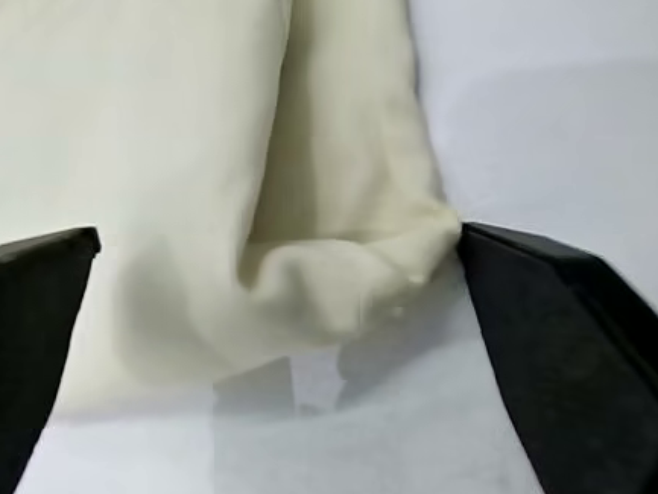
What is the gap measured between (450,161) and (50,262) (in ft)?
0.287

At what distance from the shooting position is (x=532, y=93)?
0.359 feet

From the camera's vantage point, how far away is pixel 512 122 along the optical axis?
109mm

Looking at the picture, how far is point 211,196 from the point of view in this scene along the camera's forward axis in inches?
3.84

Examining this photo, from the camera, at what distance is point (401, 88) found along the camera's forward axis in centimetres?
11.5

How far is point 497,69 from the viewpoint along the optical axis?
11.3 centimetres

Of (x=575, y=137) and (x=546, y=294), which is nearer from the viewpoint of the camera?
(x=546, y=294)

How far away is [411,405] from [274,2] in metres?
0.112

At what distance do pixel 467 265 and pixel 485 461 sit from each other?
0.040 metres

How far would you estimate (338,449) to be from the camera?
104 millimetres

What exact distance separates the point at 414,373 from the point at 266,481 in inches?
1.69

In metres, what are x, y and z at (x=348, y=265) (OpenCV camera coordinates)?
(0.004, 0.003, 0.085)

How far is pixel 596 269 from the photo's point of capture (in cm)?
6.5

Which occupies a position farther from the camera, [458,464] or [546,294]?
[458,464]

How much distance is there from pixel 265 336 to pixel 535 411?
47 mm

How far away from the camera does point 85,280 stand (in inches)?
3.52

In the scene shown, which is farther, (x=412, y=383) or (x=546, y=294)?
(x=412, y=383)

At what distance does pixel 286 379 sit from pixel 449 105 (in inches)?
3.08

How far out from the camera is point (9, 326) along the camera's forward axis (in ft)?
0.226

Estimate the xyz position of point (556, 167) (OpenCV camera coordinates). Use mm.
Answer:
(50, -18, 103)

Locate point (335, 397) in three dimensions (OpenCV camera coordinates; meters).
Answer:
(0.001, 0.034, 0.107)
